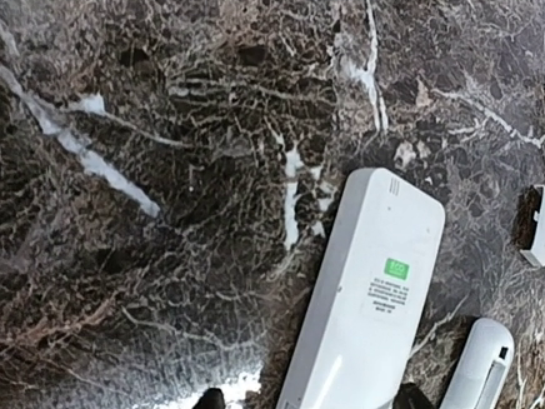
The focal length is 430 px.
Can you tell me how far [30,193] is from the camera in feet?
0.386

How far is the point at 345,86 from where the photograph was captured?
0.182 m

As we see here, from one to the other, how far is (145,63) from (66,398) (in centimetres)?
11.5

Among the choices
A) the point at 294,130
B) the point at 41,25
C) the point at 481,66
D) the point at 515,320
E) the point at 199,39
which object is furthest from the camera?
the point at 515,320

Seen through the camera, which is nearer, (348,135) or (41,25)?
(41,25)

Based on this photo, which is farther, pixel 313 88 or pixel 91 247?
pixel 313 88

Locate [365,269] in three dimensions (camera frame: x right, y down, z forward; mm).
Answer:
(36, 26, 165)

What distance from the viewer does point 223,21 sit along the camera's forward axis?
151 mm

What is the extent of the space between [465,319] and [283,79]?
0.177 meters

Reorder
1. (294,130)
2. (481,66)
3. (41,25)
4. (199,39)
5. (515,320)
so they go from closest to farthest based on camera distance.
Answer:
(41,25) < (199,39) < (294,130) < (481,66) < (515,320)

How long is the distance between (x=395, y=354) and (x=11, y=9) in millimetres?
198

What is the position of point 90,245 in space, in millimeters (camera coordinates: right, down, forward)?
(-58, 14, 128)

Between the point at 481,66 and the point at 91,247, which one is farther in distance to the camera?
the point at 481,66

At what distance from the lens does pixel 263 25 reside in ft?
0.524

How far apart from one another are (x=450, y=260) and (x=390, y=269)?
70mm

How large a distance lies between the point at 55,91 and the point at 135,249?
0.186 ft

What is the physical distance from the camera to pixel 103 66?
0.421ft

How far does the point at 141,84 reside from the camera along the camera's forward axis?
0.445 ft

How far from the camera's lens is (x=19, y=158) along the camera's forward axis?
11.6 cm

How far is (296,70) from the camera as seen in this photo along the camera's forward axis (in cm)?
16.8

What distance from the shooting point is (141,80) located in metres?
0.136

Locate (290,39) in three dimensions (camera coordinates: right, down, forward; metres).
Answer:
(0.007, -0.067, 0.167)

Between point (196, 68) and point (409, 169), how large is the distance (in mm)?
115
